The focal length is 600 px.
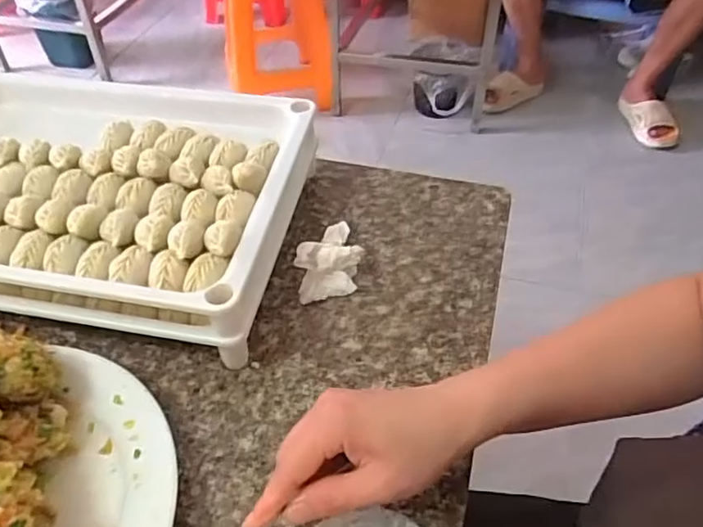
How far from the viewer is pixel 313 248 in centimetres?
49.6

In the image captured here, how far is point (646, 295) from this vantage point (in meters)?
0.413

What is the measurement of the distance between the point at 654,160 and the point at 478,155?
0.518m

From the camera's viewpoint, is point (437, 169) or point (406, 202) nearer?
point (406, 202)

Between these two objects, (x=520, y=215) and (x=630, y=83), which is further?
(x=630, y=83)

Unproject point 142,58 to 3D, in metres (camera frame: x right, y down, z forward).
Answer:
(-0.787, -0.773, 2.216)

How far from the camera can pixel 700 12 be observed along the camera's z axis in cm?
171.9

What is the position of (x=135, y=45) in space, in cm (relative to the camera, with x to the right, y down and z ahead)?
(-82.9, -83.6, 225.2)

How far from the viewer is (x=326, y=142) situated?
74.02 inches

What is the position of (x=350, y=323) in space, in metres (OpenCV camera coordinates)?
(-0.001, 0.049, 0.486)

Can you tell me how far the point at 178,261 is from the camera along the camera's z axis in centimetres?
42.6

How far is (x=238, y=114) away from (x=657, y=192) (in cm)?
152.4

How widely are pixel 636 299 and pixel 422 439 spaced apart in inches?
7.43

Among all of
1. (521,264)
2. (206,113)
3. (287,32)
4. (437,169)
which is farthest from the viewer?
(287,32)

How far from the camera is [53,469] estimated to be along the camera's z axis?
388mm

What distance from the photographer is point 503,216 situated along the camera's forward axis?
0.574 metres

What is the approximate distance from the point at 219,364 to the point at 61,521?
0.484ft

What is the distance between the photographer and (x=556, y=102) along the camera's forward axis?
2.078 m

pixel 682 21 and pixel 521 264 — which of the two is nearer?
pixel 521 264

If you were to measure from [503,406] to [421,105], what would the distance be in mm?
1728

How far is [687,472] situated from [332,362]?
24.6 cm

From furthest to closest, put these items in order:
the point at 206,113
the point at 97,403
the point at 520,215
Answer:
the point at 520,215 > the point at 206,113 > the point at 97,403

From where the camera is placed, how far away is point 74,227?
1.451 feet
